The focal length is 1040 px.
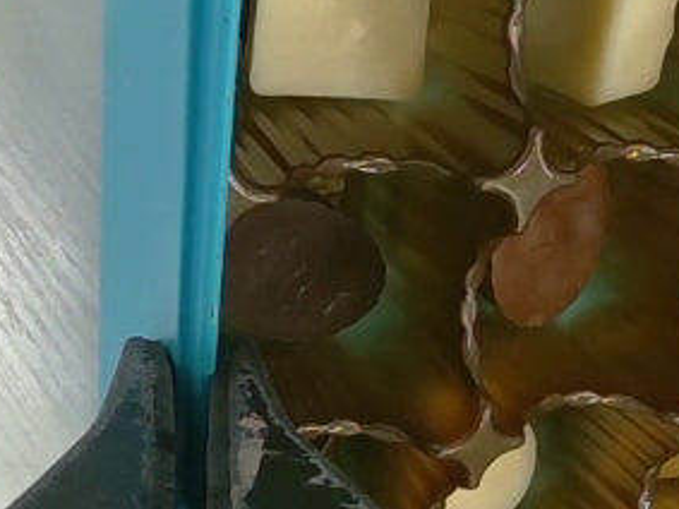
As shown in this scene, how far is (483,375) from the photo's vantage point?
18.7 centimetres

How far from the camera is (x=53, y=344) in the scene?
237mm

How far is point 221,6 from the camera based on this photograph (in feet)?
0.36

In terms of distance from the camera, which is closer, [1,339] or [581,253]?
[581,253]

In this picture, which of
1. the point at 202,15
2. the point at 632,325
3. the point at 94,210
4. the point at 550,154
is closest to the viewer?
the point at 202,15

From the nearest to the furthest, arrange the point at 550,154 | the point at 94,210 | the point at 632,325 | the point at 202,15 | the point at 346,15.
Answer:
the point at 202,15, the point at 346,15, the point at 550,154, the point at 632,325, the point at 94,210

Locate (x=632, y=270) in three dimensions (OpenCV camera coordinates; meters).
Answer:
(0.052, 0.003, 0.197)

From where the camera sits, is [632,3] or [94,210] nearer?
[632,3]

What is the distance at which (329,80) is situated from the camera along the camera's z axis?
14.9 centimetres

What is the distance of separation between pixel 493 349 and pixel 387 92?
0.06 metres

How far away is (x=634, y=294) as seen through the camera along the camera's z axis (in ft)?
0.65

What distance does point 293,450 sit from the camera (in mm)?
100

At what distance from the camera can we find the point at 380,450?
181 millimetres

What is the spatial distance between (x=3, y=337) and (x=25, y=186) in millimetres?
36

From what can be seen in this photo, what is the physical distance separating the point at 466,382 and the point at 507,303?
0.01 meters

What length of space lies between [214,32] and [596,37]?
74 millimetres

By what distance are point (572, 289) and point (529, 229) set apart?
17 mm

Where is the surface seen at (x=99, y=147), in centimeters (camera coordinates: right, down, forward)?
(-5.4, -2.4, 22.7)

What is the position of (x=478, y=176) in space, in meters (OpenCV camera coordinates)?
(0.022, -0.013, 0.171)

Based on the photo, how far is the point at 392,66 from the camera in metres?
0.15

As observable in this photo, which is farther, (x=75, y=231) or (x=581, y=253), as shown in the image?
(x=75, y=231)

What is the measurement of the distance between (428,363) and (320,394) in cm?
2.0

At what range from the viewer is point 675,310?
0.20 metres
